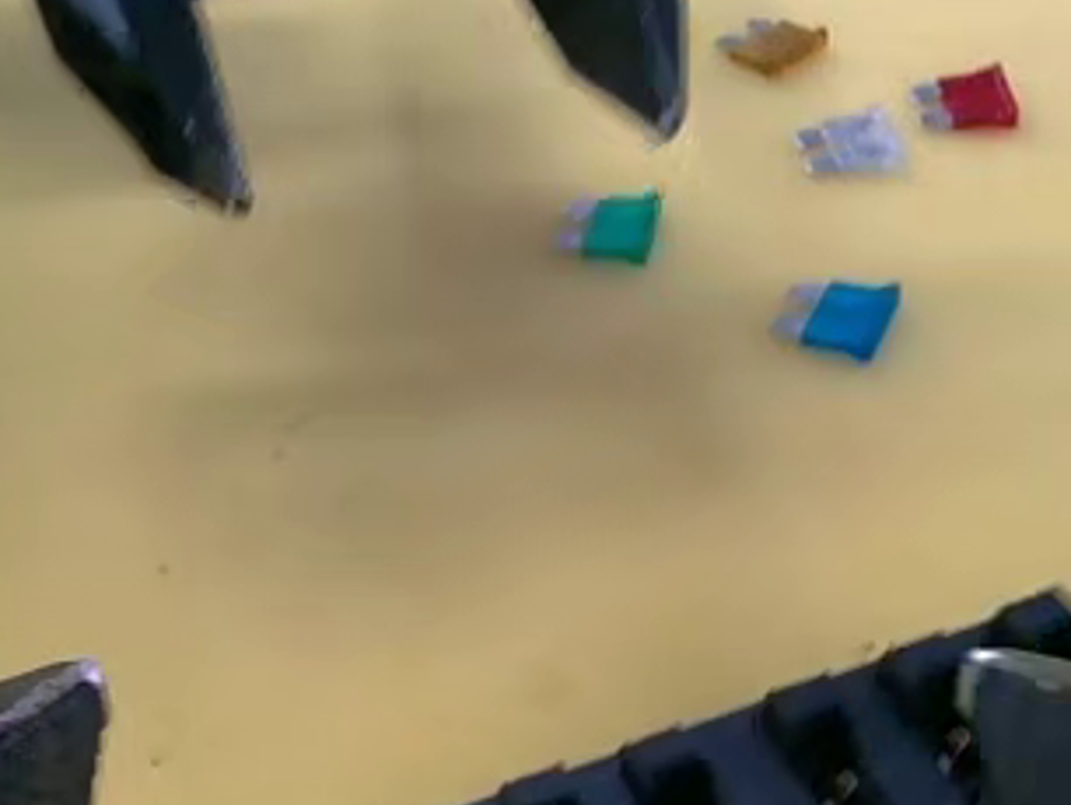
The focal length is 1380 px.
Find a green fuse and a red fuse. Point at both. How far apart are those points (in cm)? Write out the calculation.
Green fuse: pixel (610, 225), depth ≈ 26.7 cm
Red fuse: pixel (967, 99), depth ≈ 29.3 cm
Gap across the image ≈ 8.7 cm
Depth gap = 29.3 - 26.7 = 2.6 cm
Total distance = √(gap across the image² + depth gap²) = √(8.7² + 2.6²) = 9.1 cm
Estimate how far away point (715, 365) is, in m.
0.245
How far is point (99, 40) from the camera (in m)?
0.189
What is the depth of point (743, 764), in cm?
16.1
